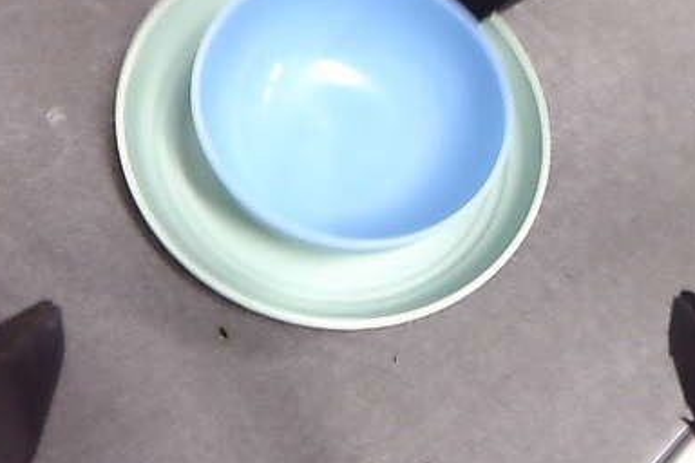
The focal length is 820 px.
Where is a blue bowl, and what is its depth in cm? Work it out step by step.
Location: (350, 89)
Opposite edges: (223, 181), (477, 23)
Span in the image = √((477 − 223)² + (181 − 23)²) = 299 px
Real span ≈ 15.0 cm
Distance from the camera = focal length × real span ÷ span in the image = 820 × 15.0 ÷ 299 = 41.1 cm
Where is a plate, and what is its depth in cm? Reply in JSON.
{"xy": [277, 275], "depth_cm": 36.6}
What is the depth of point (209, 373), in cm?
33.7
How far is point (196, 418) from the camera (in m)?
0.326
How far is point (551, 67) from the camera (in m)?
0.483
